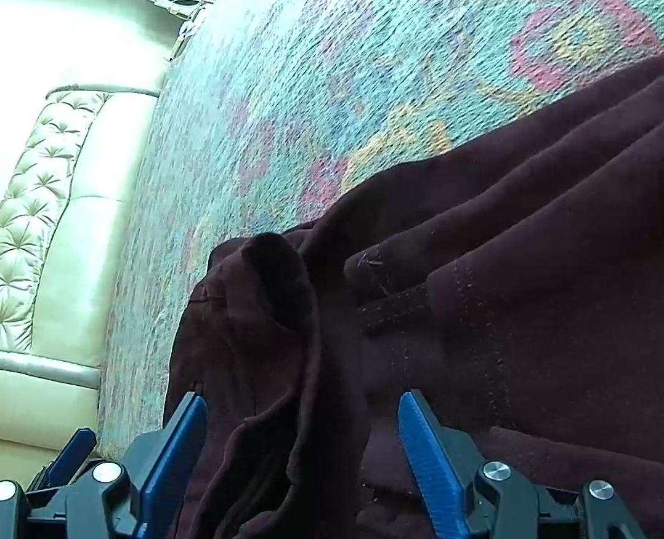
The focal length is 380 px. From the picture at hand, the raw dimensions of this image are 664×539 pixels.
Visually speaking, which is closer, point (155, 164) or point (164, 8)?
point (155, 164)

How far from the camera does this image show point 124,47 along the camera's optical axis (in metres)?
1.514

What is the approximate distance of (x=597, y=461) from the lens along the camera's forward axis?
74 millimetres

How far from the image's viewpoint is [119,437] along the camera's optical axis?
2.069ft

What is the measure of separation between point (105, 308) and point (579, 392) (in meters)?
1.219

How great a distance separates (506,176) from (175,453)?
0.135m

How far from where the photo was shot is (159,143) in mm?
1056

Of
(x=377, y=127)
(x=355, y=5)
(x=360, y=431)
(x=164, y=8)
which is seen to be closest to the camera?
(x=360, y=431)

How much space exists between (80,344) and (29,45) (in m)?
1.901

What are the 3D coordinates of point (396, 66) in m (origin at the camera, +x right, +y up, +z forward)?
(0.039, 0.118, 0.194)

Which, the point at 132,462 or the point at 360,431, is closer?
the point at 132,462

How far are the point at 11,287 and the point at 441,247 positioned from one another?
4.391 feet

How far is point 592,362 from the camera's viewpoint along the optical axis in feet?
0.280

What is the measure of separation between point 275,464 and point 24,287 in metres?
1.249

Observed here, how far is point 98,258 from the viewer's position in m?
1.072

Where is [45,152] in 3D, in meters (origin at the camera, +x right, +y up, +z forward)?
(-1.140, 0.509, 1.147)

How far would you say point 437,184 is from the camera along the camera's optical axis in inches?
5.72

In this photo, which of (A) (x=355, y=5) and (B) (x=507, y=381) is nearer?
(B) (x=507, y=381)

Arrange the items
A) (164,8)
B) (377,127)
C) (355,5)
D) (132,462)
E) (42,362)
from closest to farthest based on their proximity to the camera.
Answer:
(132,462), (377,127), (355,5), (42,362), (164,8)

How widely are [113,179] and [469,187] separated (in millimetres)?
1406

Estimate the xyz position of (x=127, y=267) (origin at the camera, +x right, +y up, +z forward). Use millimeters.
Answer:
(-582, 15, 961)

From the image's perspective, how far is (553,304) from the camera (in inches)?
3.85

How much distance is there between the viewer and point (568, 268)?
0.094 m
